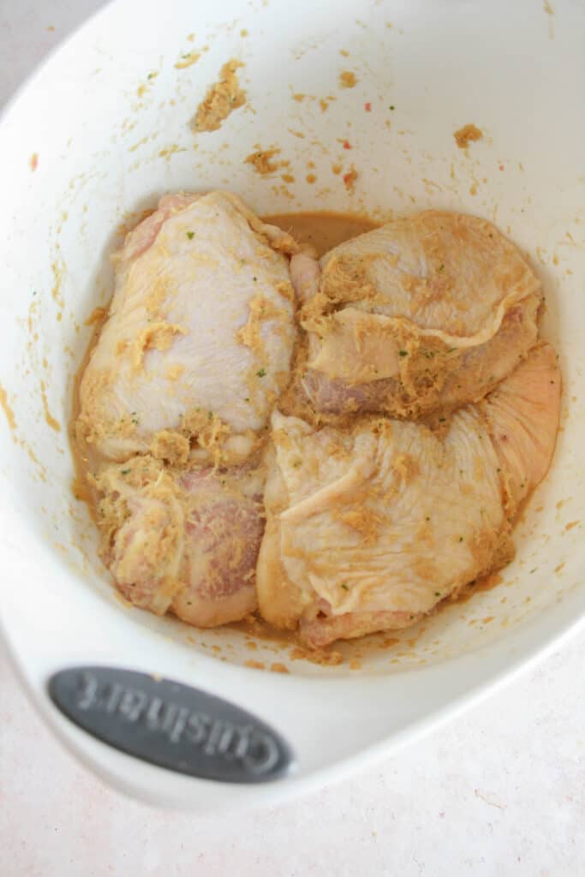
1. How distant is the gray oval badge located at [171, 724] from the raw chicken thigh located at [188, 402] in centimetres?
about 14.0 cm
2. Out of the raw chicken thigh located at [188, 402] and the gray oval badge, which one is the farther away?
the raw chicken thigh
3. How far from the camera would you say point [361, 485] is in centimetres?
about 42.6 cm
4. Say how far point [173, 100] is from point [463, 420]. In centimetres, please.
about 16.5 cm
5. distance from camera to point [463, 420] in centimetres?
about 45.2 cm
